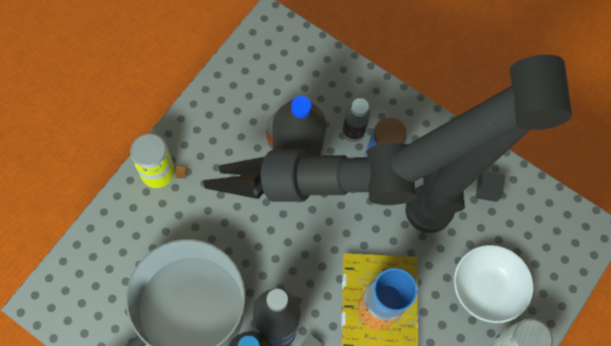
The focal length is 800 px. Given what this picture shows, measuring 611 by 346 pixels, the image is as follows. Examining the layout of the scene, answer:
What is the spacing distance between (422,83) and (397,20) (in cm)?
21.7

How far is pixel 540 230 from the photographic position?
59.43 inches

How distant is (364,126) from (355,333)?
0.380 meters

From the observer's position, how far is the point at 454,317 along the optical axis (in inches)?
57.00

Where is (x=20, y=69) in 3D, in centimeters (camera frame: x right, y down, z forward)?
(-84.1, -30.7, 232.5)

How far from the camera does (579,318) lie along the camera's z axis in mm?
2151

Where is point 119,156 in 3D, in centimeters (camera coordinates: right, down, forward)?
(-52.8, -4.7, 224.8)

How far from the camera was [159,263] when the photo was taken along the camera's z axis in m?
1.423

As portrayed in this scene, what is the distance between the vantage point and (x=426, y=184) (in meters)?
1.373

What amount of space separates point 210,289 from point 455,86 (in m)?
1.201

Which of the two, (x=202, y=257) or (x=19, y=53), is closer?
(x=202, y=257)

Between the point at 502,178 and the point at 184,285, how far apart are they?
61.9 centimetres

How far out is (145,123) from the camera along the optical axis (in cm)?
228.4

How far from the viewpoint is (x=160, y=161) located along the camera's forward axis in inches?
54.97

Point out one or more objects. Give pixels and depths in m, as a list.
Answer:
- bottle (277, 317): 1.198 m
- cube (490, 186): 1.490 m
- pot (177, 308): 1.427 m
- cup (394, 290): 1.321 m

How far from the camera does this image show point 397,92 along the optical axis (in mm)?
1591

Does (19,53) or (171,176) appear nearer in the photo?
(171,176)
